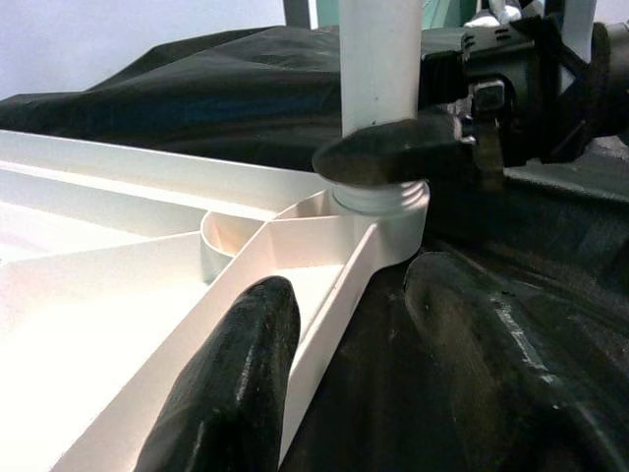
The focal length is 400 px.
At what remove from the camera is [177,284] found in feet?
0.742

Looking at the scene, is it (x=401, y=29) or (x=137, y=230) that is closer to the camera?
(x=401, y=29)

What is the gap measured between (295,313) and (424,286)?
3.0 centimetres

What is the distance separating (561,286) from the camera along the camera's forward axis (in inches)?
7.99

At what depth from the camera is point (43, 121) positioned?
15.25 inches

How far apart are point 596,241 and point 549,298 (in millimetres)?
51

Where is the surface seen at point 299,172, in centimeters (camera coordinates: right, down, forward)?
(-1.1, -3.5, 22.8)

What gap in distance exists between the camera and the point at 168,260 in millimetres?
225

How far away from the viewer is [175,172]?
0.267 meters

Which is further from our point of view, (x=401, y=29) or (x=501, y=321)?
(x=401, y=29)

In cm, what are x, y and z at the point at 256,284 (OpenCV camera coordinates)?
(-1.5, 1.2, 9.4)

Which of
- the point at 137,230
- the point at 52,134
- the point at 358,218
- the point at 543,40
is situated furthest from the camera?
the point at 52,134

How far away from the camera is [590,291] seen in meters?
0.198

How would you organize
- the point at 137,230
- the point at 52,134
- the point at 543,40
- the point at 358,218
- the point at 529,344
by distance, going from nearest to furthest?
the point at 529,344 → the point at 543,40 → the point at 358,218 → the point at 137,230 → the point at 52,134

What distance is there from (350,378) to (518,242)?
128mm

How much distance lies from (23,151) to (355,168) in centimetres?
29.1

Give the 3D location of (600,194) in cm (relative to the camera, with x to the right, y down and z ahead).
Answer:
(16.0, -2.3, 22.7)

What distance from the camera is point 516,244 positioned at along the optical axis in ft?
0.743

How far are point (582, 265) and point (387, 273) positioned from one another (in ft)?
0.332

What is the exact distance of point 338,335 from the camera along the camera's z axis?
0.179 meters

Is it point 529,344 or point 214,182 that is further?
point 214,182

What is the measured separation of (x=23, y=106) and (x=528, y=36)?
467mm

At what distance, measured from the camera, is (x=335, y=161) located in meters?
0.197
